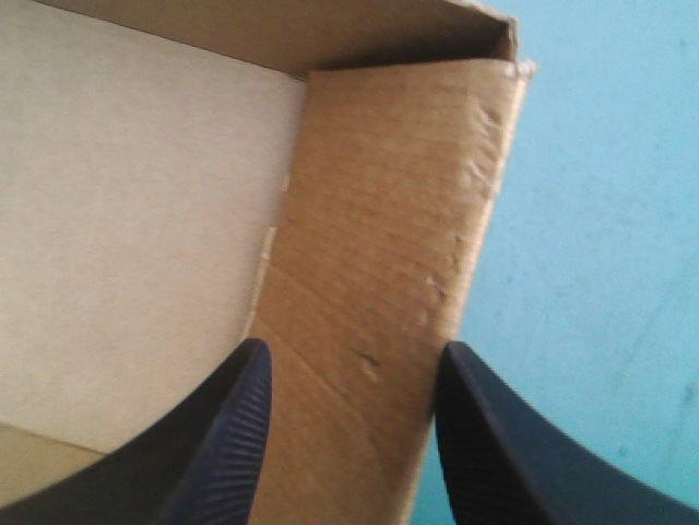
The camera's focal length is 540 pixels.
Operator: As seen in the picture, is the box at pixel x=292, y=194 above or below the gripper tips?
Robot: above
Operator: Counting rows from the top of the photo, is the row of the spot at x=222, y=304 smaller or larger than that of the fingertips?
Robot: smaller
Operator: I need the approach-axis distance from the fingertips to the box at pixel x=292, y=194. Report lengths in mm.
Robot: 91
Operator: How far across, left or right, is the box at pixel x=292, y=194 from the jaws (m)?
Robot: left 0.023
